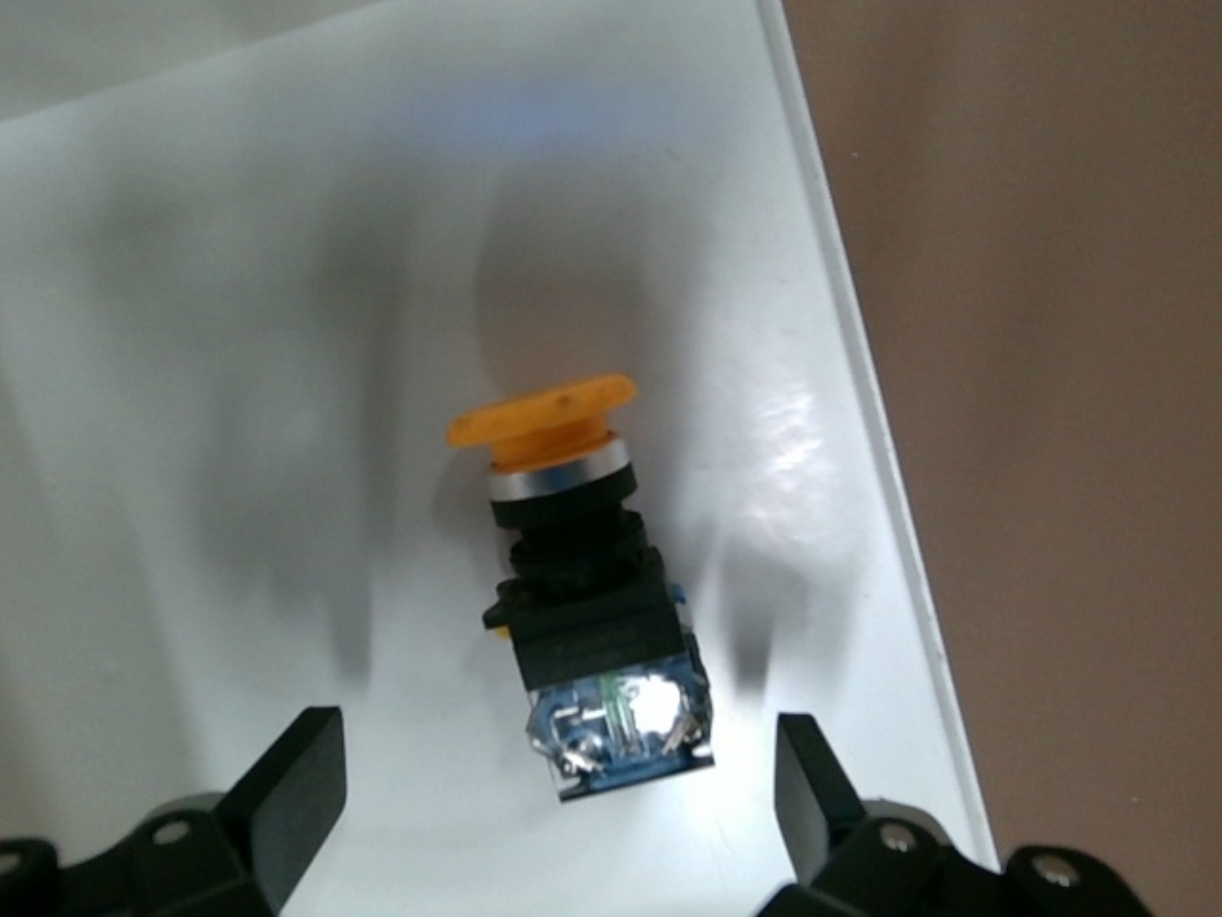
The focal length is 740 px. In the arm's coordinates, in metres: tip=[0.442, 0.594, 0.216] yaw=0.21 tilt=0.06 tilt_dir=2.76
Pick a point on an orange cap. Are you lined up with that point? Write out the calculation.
Orange cap: at (545, 428)
Where the gripper would land: (567, 730)
Error right in the image ~ -0.001 m
Error up in the image ~ 0.068 m
Image right, in the arm's axes = (cos(yaw), sin(yaw)) = (cos(0.21), sin(0.21)) = (0.978, 0.208)
Image up, in the arm's axes = (-sin(yaw), cos(yaw)) = (-0.208, 0.978)
Move = error right * image right + error up * image up = -0.001 * (0.978, 0.208) + 0.068 * (-0.208, 0.978) = (-0.015, 0.066) m
New position = tip + move = (0.442, 0.594) + (-0.015, 0.066) = (0.427, 0.660) m
Distance to move = sqrt((-0.015)**2 + 0.066**2) = 0.068 m
Lined up (within 0.02 m)? 0.068 >= 0.02, so no
